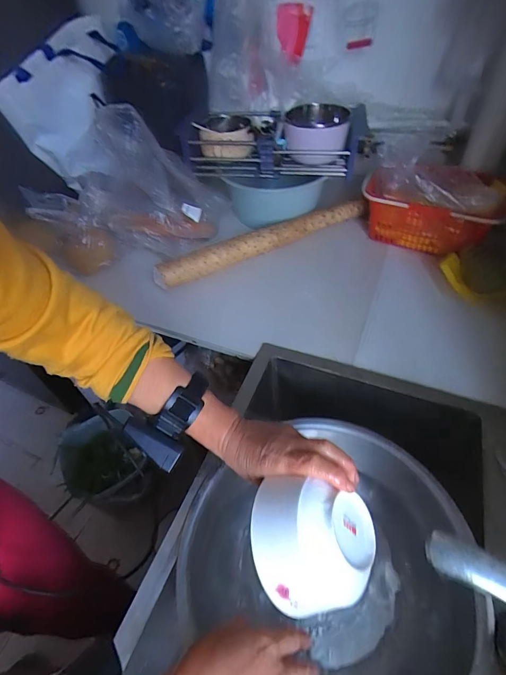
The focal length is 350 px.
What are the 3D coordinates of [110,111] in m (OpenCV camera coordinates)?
(-0.252, -0.398, 0.609)

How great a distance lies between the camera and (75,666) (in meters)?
0.250

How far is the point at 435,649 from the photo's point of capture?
371 mm

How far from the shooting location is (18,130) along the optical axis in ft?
2.741

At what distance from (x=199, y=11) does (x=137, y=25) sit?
193 millimetres

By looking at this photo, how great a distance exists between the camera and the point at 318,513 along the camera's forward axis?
29.4 centimetres

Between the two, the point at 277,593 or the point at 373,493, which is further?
the point at 373,493

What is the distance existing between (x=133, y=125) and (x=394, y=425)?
0.685 metres

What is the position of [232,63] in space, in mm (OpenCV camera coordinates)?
(-46, -604, 764)

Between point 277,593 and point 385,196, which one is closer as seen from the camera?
point 277,593

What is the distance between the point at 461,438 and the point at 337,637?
31.1 cm

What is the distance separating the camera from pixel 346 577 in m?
0.286

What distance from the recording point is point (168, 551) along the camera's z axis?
0.387 meters

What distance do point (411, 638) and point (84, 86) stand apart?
120.8 centimetres

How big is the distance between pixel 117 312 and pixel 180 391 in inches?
4.18

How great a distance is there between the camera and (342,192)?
74.0 centimetres

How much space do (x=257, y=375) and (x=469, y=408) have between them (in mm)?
310

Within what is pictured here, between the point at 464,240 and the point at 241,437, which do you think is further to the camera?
the point at 464,240

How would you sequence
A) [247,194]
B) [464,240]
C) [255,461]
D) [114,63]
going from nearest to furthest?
[255,461] < [464,240] < [247,194] < [114,63]

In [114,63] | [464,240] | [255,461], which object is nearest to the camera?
[255,461]

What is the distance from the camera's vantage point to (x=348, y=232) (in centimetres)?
77.4

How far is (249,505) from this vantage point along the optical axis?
0.448m

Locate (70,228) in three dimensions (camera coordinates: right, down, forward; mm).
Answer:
(-372, -221, 703)
